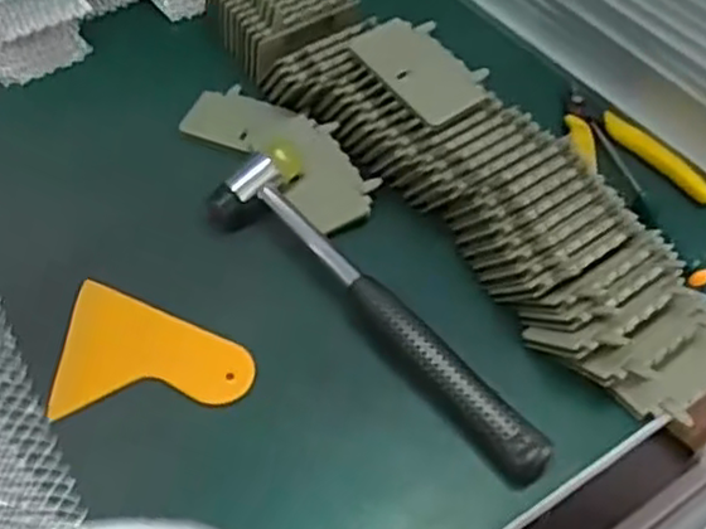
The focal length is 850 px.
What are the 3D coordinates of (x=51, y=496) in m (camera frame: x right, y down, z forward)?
(-0.073, 0.056, 0.202)

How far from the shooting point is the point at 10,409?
20.5 cm

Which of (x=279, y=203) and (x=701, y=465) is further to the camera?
(x=701, y=465)

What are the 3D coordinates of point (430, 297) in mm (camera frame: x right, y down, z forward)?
(44, 19, 488)

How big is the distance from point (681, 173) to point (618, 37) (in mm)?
103

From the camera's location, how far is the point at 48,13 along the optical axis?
564 millimetres

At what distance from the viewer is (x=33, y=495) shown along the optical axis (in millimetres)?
202

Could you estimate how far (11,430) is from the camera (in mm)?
204

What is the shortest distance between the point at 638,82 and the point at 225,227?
11.66 inches

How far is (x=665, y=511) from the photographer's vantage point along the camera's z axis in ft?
1.885

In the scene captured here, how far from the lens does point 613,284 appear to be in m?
0.456

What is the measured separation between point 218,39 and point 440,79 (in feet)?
0.608

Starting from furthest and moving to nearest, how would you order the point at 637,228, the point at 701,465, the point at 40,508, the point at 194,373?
the point at 701,465 → the point at 637,228 → the point at 194,373 → the point at 40,508

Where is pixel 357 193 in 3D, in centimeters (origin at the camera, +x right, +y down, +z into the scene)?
(0.3, -4.3, 51.6)

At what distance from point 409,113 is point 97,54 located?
0.794ft

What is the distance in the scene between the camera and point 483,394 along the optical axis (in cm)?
43.3

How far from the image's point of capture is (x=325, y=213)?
0.504 m

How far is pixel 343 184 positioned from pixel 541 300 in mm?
140

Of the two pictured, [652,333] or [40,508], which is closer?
[40,508]

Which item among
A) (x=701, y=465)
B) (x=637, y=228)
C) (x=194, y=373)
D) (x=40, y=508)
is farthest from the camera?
(x=701, y=465)

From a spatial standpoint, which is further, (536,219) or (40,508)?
(536,219)

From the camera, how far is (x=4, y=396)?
0.205 m

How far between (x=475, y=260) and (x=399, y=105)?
0.106m
